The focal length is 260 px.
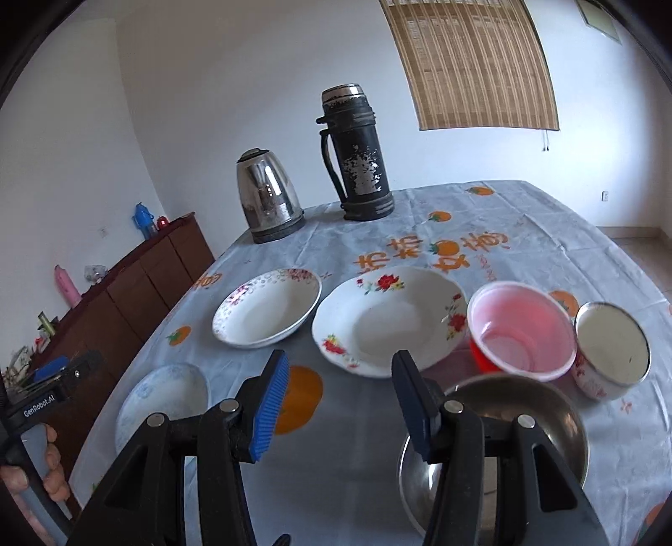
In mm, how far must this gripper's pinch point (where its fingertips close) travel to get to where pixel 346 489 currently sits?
128

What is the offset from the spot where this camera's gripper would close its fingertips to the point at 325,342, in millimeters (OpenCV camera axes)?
(-15, 20, 143)

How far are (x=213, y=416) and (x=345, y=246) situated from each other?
45.8 cm

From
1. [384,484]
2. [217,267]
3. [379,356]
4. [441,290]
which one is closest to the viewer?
[384,484]

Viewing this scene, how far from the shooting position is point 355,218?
614 millimetres

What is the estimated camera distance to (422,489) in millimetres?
117

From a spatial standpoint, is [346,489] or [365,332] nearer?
[346,489]

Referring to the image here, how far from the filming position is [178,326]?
0.43 meters

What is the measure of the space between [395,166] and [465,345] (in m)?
1.73

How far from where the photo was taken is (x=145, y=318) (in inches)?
64.33

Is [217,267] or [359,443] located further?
[217,267]

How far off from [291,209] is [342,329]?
462 mm

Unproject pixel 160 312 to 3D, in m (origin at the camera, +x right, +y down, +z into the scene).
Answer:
(-1.499, 0.198, 1.787)

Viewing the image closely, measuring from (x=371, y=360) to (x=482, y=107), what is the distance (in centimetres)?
194.7

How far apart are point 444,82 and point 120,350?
3.01 metres

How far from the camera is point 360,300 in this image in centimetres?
33.9

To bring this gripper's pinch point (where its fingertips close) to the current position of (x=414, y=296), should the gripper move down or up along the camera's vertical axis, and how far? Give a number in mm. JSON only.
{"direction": "up", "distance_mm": 27}

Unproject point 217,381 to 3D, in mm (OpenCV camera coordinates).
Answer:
(-157, 120, 293)

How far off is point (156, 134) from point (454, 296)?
9.419 feet

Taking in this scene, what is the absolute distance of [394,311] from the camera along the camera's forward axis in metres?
0.32

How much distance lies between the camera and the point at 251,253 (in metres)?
0.62

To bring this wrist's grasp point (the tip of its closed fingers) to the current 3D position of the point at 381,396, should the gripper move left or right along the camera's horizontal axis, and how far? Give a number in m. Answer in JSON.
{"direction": "right", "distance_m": 0.039}

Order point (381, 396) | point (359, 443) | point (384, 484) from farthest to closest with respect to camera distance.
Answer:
point (381, 396) > point (359, 443) > point (384, 484)

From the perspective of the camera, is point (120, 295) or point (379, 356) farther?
point (120, 295)

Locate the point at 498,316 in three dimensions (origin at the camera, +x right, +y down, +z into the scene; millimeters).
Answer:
(166, 29, 231)

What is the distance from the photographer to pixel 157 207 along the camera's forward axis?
217.3 centimetres

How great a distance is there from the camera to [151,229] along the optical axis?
197.9 cm
